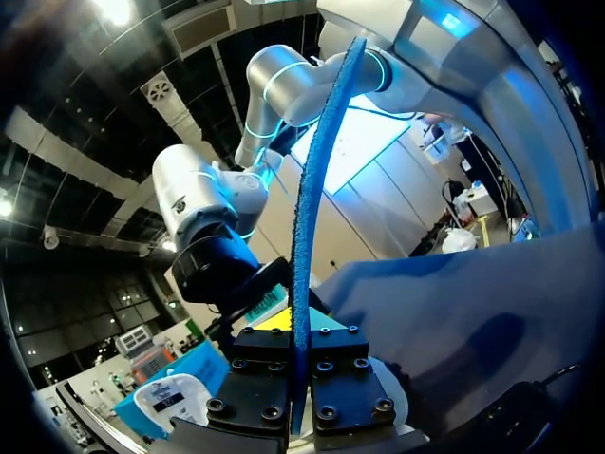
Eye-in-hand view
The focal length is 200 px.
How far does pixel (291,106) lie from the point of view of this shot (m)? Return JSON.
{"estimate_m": 0.314}

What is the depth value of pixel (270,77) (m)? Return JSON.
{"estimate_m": 0.300}

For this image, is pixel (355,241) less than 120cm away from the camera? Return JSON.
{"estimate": false}

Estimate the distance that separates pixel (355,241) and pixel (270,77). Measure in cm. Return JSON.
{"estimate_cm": 196.0}

